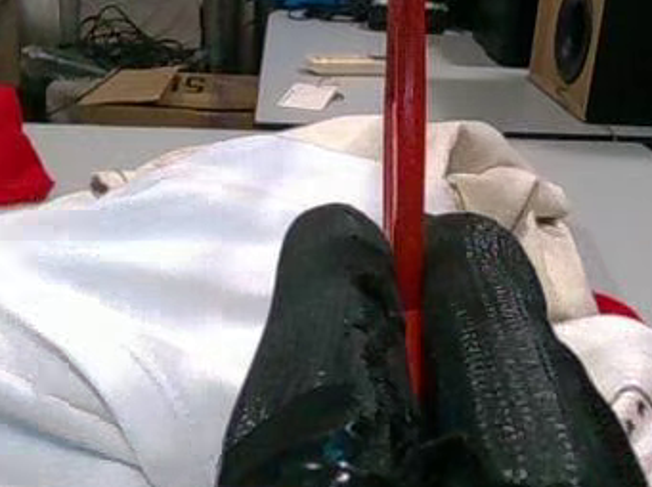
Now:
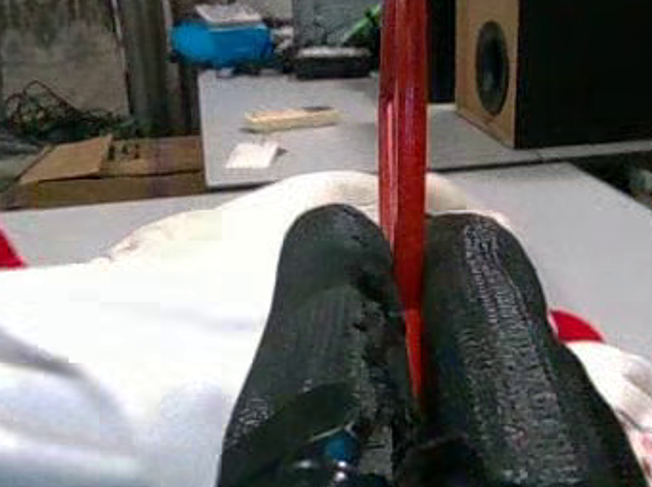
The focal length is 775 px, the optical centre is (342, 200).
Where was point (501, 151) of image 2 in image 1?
[571, 123]
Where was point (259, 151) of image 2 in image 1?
[315, 94]
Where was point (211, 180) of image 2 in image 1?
[260, 117]
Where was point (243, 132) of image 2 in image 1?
[303, 73]
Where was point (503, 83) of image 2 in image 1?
[583, 50]
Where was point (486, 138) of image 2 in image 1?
[557, 107]
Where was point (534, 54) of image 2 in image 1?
[621, 22]
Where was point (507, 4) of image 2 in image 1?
out of view
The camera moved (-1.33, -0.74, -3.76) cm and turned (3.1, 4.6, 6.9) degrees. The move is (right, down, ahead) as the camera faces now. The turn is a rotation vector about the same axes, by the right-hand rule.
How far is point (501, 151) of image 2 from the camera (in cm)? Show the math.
In image 1: (571, 123)
Lens distortion: small
Without the rotation = (571, 123) rotated by (-3.1, -4.6, -6.9) degrees = (496, 144)
Disparity in y = 144 − 151 = -7 px, too small to triangulate
Estimated depth ≈ 90.7 cm
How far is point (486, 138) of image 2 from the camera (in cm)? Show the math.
In image 1: (557, 107)
Lens distortion: small
Without the rotation = (557, 107) rotated by (-3.1, -4.6, -6.9) degrees = (481, 130)
Disparity in y = 130 − 138 = -8 px, too small to triangulate
Estimated depth ≈ 97.2 cm
